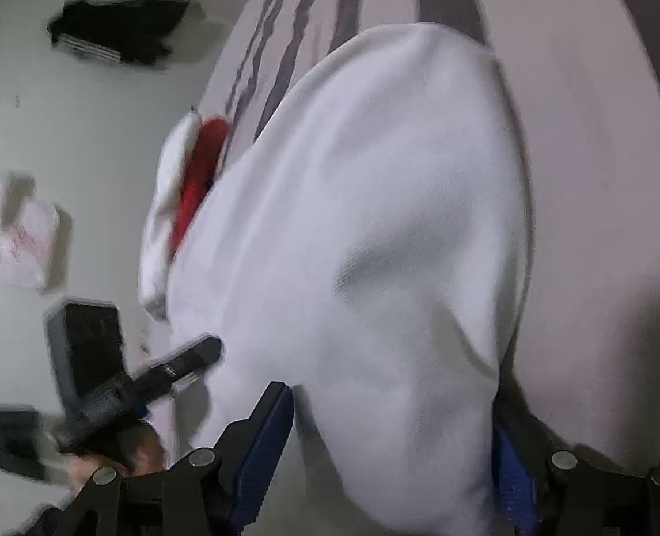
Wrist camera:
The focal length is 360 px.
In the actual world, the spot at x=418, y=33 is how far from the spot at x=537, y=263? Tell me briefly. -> ~0.096 metres
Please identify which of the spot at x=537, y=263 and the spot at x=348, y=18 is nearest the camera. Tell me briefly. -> The spot at x=537, y=263, by the look of it.
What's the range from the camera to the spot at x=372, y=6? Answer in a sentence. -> The camera is 0.202 metres from the spot at x=372, y=6.
